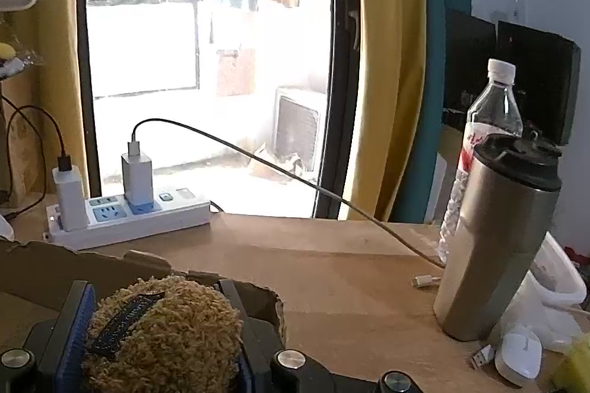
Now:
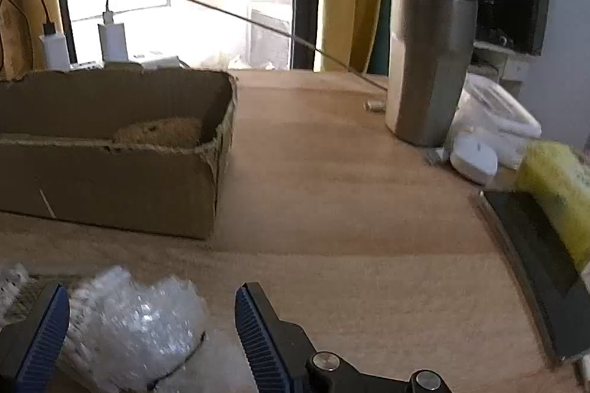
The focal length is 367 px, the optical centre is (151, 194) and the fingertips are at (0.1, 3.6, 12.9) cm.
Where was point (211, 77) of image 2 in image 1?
[254, 293]
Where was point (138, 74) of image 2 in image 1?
[165, 273]
